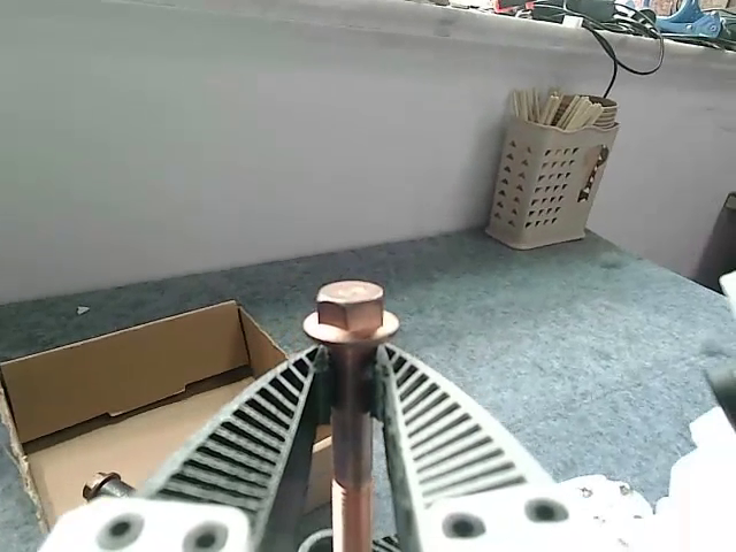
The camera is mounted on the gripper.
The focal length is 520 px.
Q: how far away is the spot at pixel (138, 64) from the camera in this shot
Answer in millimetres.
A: 418 mm
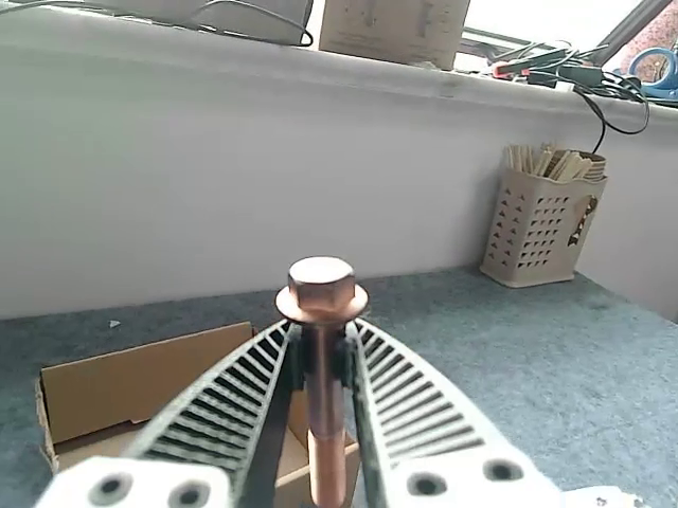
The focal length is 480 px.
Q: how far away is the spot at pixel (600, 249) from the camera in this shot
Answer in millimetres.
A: 831 mm
